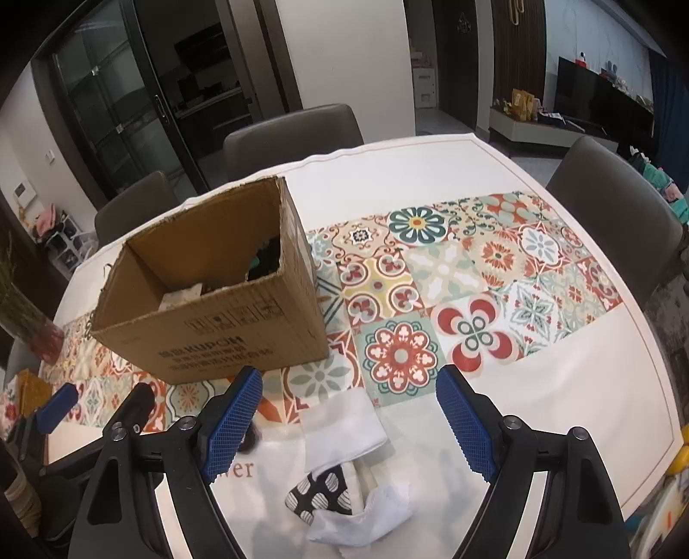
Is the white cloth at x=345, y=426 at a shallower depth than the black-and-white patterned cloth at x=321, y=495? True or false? false
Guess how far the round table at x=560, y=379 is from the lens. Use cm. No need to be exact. 23 centimetres or so.
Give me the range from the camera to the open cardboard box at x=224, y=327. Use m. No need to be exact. Estimated at 0.20 metres.
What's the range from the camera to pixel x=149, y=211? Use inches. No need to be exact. Roughly 24 inches from the viewpoint.
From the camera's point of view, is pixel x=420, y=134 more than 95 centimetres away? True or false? true
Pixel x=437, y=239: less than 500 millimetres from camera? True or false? true
